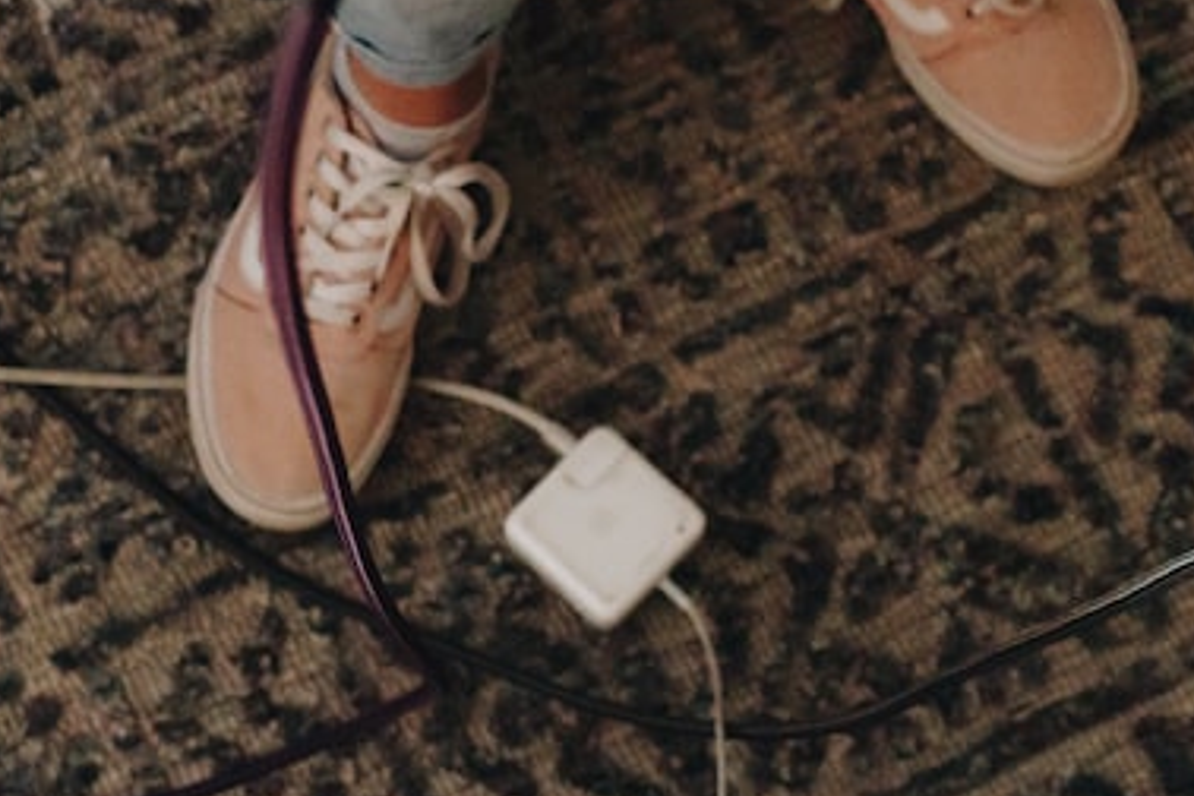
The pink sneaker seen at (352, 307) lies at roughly 1.24m from the camera.
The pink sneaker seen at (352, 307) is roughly 0.10m across.
